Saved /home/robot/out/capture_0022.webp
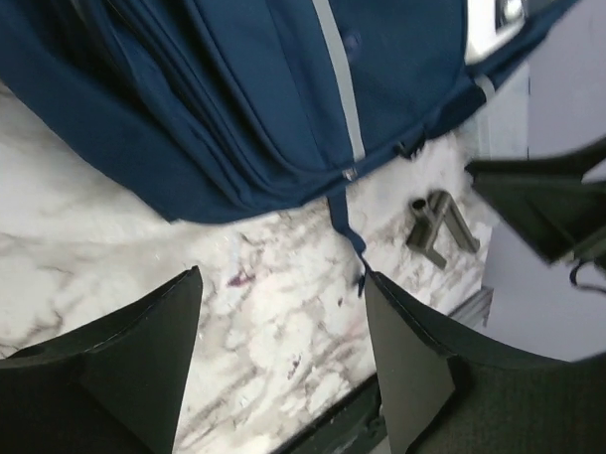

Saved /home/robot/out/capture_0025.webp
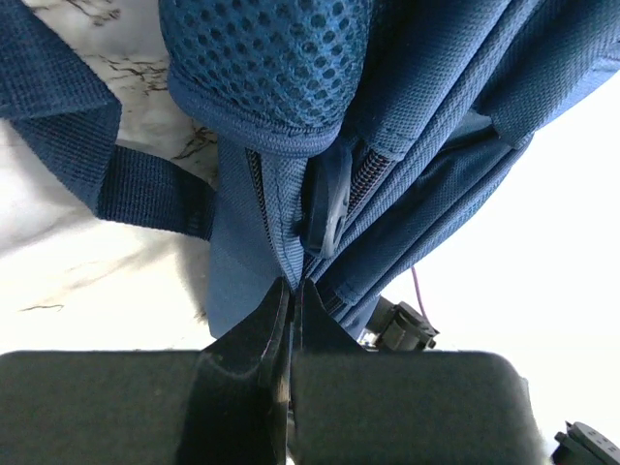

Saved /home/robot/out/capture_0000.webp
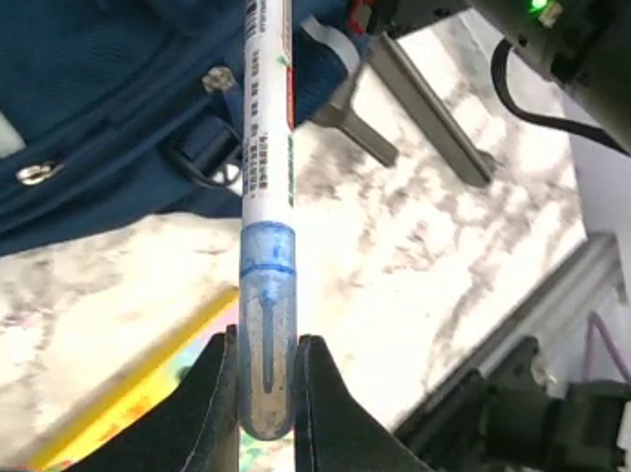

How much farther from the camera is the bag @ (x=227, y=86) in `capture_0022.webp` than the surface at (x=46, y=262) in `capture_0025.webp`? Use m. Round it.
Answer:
0.06 meters
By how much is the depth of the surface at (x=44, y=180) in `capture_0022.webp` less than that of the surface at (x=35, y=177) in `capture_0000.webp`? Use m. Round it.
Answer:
0.09 meters
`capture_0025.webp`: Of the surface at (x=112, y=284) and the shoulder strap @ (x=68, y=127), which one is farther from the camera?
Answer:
the surface at (x=112, y=284)
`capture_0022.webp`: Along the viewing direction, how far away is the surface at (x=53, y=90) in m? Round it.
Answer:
0.16 meters
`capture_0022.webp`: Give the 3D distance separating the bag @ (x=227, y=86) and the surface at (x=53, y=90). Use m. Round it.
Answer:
0.07 meters
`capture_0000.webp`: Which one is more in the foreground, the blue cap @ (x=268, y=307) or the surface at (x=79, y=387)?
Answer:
the blue cap @ (x=268, y=307)
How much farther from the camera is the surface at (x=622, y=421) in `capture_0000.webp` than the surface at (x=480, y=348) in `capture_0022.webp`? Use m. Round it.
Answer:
0.45 meters
